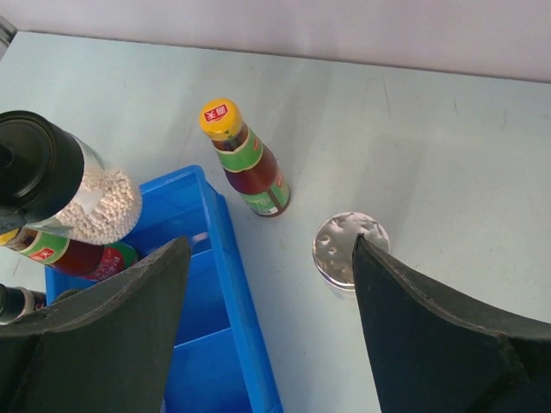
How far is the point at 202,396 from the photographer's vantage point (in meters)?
0.399

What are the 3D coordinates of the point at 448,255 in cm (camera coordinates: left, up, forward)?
(-18.6, -5.2, 39.7)

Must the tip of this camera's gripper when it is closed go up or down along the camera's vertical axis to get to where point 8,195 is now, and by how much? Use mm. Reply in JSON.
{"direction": "up", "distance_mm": 23}

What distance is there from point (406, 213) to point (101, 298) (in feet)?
1.264

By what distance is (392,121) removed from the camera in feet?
1.514

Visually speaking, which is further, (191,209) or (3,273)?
(3,273)

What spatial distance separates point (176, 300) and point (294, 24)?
44.4cm

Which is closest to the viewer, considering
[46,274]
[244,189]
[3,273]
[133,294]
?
[133,294]

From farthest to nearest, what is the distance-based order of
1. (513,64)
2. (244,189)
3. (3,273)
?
(3,273)
(513,64)
(244,189)

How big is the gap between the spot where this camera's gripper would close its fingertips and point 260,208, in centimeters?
26.9

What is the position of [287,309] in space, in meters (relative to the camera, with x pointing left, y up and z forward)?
(-0.014, -0.115, 0.414)

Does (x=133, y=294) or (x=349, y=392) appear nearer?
(x=133, y=294)

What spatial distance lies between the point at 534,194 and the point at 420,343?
403 mm

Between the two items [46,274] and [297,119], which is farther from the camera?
[297,119]

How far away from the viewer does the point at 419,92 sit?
0.467 metres

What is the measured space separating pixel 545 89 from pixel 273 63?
341mm

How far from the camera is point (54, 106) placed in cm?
59.7

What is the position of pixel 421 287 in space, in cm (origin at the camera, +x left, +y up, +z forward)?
(-3.7, -2.1, 9.5)

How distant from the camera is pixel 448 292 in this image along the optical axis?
0.304 feet

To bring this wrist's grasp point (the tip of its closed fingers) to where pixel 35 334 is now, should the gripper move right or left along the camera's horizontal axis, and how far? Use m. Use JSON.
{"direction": "left", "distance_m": 0.033}

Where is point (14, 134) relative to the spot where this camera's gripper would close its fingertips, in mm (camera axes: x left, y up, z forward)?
(142, 57, 53)

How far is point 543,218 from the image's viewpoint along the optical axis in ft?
1.276

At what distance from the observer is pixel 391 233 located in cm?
41.8

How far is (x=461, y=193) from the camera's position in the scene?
416 mm

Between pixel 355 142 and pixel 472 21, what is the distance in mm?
177

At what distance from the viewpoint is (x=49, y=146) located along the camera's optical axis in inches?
7.94

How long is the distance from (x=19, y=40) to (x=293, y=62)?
527 mm
